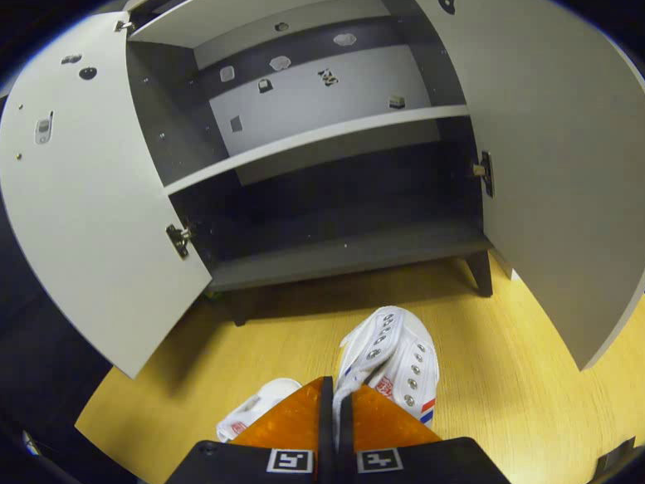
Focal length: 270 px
What's the camera's distance to point <175, 136>? In cm, please. Number only. Answer: 42.3
What's the camera's distance to point <535, 264>? In cm, please. Number only. Answer: 19.7
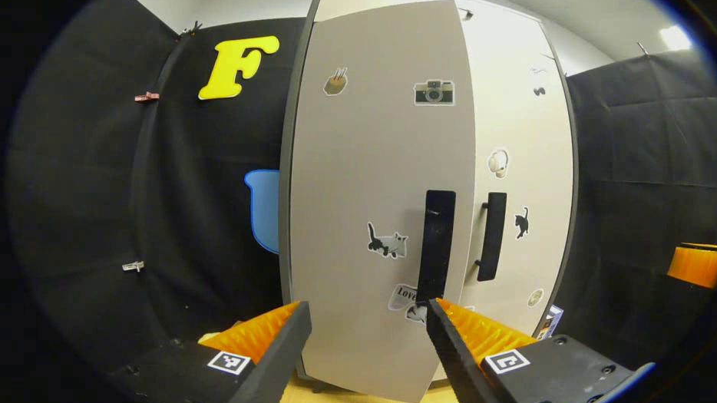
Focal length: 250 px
What's the camera's distance to point <523, 123>? In cm, please. Number only. Answer: 27.4
What's the camera's distance to point <178, 250>? In cm, please. Number only. Answer: 70.7
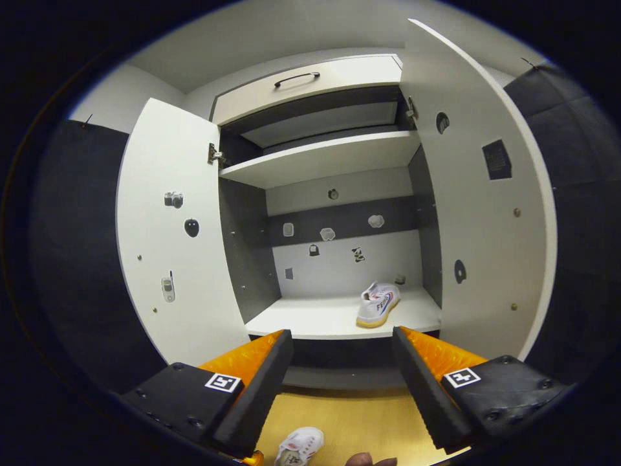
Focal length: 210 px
What's the camera's distance to point <456, 193>? In cm, please. Number only. Answer: 23.5
What's the camera's distance to point <191, 271>? In cm, please. Number only. Answer: 34.4
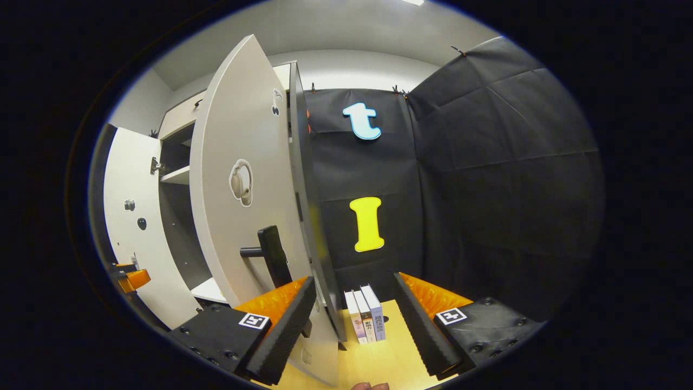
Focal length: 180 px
What's the camera's distance to point <318, 161>? In cm, please. Number only. Answer: 88.4
What's the camera's distance to point <215, 284>? In cm, please. Number only. Answer: 43.5
